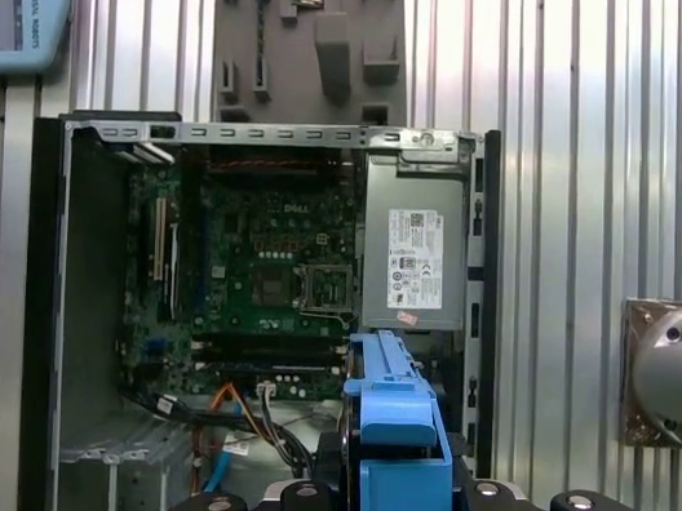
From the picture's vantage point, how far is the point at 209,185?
0.548 meters

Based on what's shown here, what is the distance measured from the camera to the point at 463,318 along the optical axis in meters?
0.396

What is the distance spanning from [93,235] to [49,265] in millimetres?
69

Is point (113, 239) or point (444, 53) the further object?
point (444, 53)

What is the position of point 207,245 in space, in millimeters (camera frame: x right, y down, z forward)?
(-141, -10, 548)

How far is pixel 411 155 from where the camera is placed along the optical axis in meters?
0.392

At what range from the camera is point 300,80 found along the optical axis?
562mm

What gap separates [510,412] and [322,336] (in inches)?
8.84

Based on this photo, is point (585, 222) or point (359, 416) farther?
point (585, 222)

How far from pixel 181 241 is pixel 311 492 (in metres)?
0.402

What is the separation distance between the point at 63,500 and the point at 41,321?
0.143m

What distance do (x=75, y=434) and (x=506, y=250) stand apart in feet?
1.483

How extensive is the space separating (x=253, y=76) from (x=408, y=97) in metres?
0.170

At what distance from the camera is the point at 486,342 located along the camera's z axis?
1.266ft

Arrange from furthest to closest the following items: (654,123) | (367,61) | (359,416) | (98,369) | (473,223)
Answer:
(654,123)
(367,61)
(98,369)
(473,223)
(359,416)

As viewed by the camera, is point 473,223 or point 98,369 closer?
point 473,223

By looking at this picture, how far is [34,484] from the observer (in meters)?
0.389

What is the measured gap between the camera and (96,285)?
0.472m

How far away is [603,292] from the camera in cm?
55.5

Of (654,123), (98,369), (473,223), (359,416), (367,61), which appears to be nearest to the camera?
(359,416)

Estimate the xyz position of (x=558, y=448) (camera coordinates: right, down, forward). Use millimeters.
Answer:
(239, 212, 552)

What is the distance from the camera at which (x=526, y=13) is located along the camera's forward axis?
569 millimetres

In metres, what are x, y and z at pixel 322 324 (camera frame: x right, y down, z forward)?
(-0.019, 0.073, 0.540)
